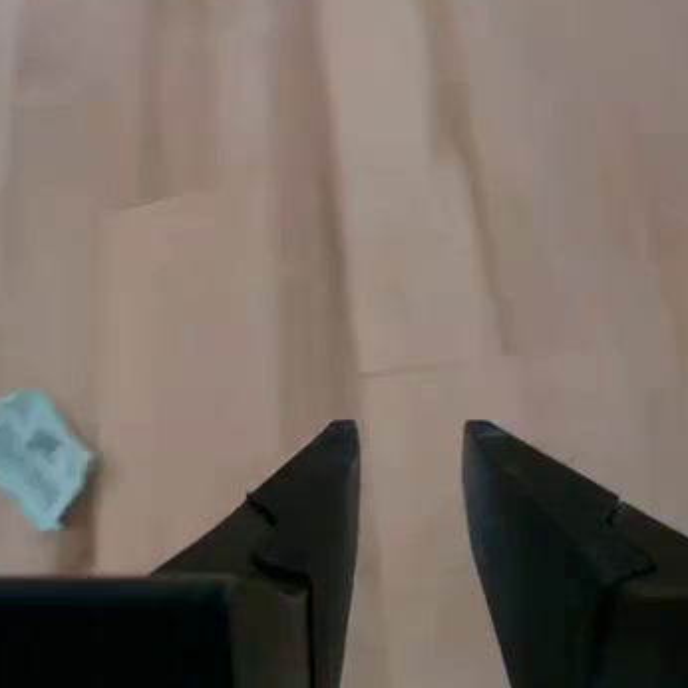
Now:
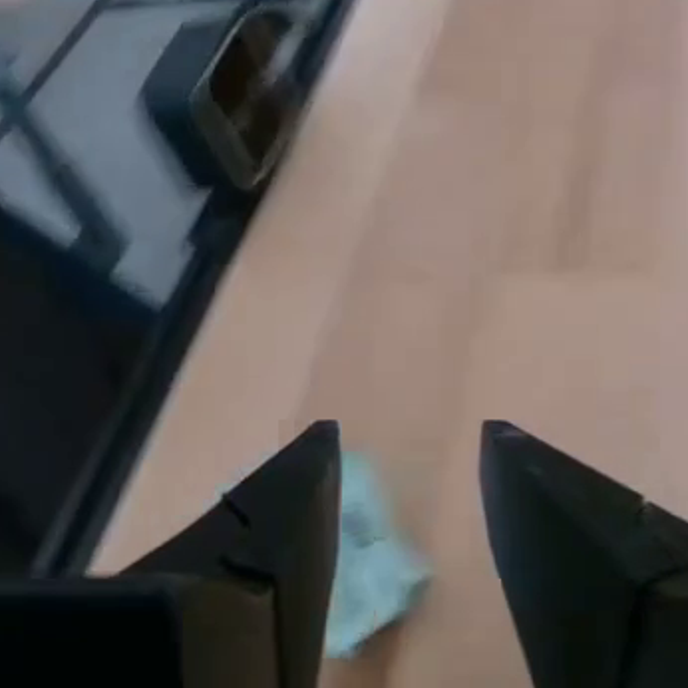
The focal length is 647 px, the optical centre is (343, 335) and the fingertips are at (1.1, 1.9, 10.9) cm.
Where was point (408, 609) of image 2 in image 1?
[87, 484]
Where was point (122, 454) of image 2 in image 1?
out of view
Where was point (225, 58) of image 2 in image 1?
out of view
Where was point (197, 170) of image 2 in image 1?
out of view
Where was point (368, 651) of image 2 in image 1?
[71, 524]
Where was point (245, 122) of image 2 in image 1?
out of view
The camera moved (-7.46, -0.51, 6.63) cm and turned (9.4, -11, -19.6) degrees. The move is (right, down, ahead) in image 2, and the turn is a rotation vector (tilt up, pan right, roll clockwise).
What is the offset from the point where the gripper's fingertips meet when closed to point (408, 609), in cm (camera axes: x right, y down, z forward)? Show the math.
Same point in image 1: (87, 484)
Lens distortion: small
With the camera's turn undone = (87, 484) rotated by (-9.4, 11, 19.6) degrees = (162, 512)
Parallax in x = 162 - 408 = -246 px
Pixels from centre = 162 - 343 = -181 px
Depth = (focal length * move right - pixels from centre * move ahead) / parallax = (647 * (-7.46) - (-181) * 6.63) / (-246) = (-4826.62 - (-1200.03)) / (-246) = -3626.59 / (-246) = 14.7 cm
Right of the camera = (x - centre x) * depth / focal length = (408 - 343) * 14.7 / 647 = 1.5 cm
Down from the camera = (y - centre y) * depth / focal length = (609 - 335) * 14.7 / 647 = 6.2 cm
From the fingertips = (right, down, depth) - fingertips = (1.5, 6.2, 14.7) - (1.1, 1.9, 10.9) = (0.4, 4.3, 3.8) cm
Is that point where the fingertips would close? no
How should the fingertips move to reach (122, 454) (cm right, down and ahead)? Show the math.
Same point in image 1: out of view, so can't triangulate
Depth ≈ 19.6 cm
Right of the camera = (x - centre x) * depth / focal length = (122 - 343) * 19.6 / 647 = -6.7 cm
Down from the camera = (y - centre y) * depth / focal length = (454 - 335) * 19.6 / 647 = 3.6 cm
From the fingertips = (right, down, depth) - fingertips = (-6.7, 3.6, 19.6) - (1.1, 1.9, 10.9) = (-7.8, 1.7, 8.7) cm
Is that point where the fingertips would close? no
